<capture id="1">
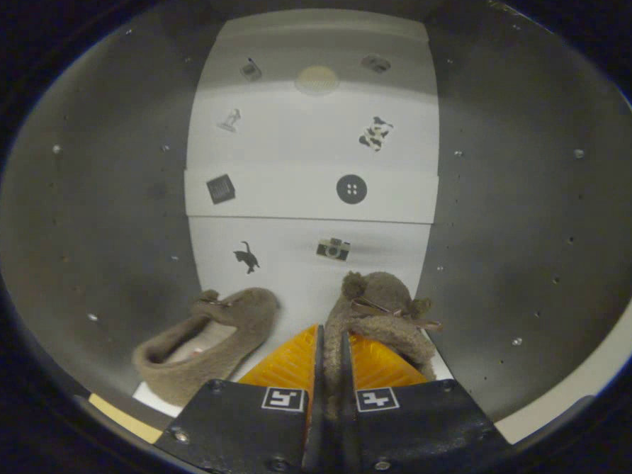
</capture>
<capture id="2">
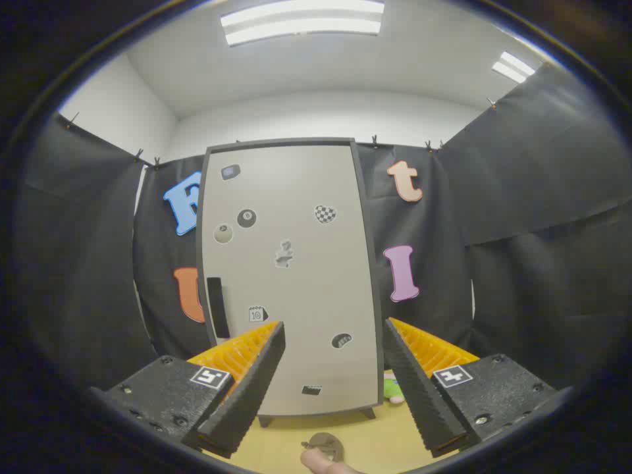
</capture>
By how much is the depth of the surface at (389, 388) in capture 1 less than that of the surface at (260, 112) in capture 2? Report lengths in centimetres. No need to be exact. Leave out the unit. 169
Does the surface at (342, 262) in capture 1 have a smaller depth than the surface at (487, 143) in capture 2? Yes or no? Yes.
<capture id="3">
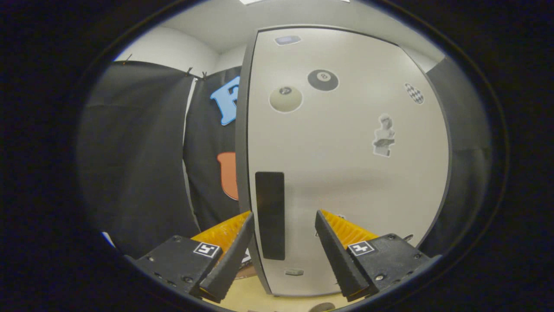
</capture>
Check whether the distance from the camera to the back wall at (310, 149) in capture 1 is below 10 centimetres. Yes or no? No.
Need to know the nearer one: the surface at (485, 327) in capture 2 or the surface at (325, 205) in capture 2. surface at (325, 205) in capture 2
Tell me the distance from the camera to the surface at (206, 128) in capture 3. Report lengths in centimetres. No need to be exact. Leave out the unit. 92
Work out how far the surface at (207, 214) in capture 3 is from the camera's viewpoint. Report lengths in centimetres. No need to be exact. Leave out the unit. 94
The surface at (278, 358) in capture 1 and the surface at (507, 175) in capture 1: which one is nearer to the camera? surface at (278, 358) in capture 1
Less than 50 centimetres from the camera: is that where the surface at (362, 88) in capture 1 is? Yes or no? Yes.
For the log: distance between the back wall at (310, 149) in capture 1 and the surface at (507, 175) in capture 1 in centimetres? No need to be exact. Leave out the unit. 21
